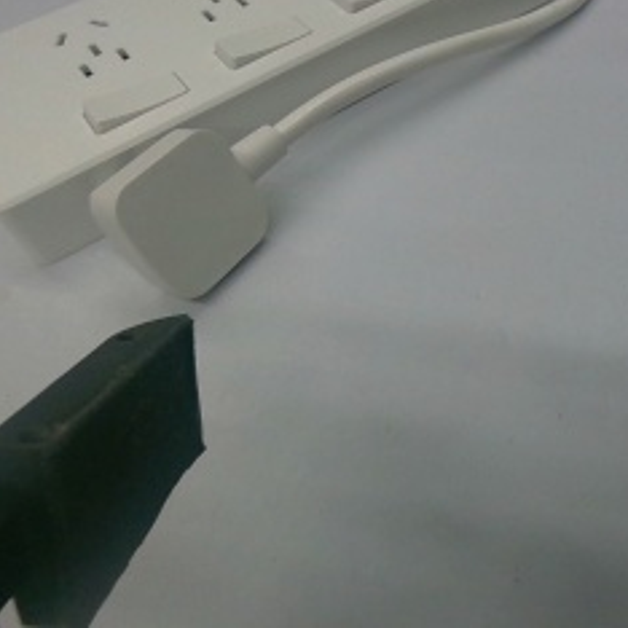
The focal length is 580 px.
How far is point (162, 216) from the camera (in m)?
0.15
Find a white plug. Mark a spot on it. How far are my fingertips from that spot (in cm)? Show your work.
Where the fingertips would meet: at (439, 350), depth: about 11.2 cm
White plug: at (181, 210), depth: about 15.0 cm
Ahead = object depth - fingertip depth = 15.0 - 11.2 = 3.8 cm
Right of the fingertips: about -6.4 cm
Down from the fingertips: about -3.3 cm
Straight-line distance = sqrt(ahead^2 + right^2 + down^2) = sqrt(3.8^2 + (-6.4)^2 + (-3.3)^2) = 8.1 cm
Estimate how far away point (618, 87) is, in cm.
21.3
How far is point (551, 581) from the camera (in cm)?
12.2
